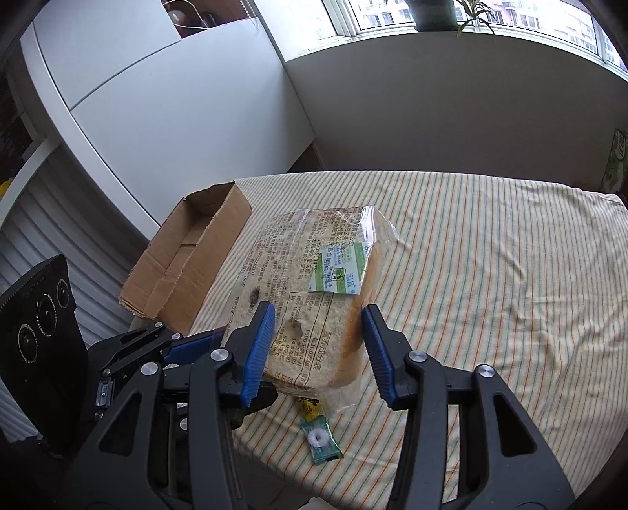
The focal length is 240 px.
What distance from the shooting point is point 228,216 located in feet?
1.176

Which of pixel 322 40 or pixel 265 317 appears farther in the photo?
pixel 322 40

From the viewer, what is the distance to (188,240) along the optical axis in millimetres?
440

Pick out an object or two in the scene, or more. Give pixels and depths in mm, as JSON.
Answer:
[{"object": "open cardboard box", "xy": [188, 259], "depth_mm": 288}, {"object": "bread", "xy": [314, 290], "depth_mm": 120}, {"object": "striped tablecloth", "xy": [491, 275], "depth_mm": 198}]

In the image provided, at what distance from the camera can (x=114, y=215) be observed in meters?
0.422

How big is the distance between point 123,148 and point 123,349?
404 millimetres

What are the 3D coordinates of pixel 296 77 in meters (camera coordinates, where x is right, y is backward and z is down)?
(-0.060, -0.657, -0.565)

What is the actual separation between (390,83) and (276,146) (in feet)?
1.300

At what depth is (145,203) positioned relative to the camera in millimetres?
393

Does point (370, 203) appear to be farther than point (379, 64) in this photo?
No

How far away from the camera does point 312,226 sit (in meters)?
0.145

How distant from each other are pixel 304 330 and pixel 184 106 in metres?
0.550

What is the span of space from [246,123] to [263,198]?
29.8 cm

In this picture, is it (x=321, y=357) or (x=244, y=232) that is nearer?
(x=321, y=357)

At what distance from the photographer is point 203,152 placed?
1.608 feet

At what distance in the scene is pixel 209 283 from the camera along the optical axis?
32.8 cm

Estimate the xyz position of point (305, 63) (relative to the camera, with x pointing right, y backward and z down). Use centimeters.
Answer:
(-3.0, -60.1, -58.2)

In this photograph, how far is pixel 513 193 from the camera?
237 millimetres
